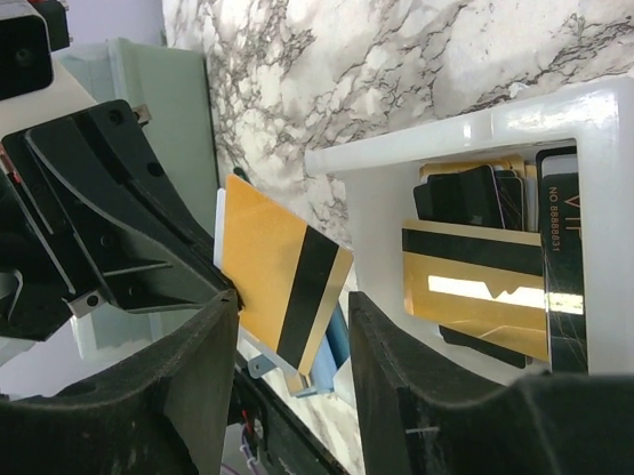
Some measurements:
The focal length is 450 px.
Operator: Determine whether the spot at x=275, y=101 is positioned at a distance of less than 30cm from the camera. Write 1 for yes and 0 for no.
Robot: 0
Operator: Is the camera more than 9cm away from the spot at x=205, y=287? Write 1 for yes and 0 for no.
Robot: 1
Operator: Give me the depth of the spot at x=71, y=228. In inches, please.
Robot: 8.6in
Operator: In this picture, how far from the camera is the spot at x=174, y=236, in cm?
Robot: 20.2cm
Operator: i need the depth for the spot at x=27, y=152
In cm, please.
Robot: 20.4cm
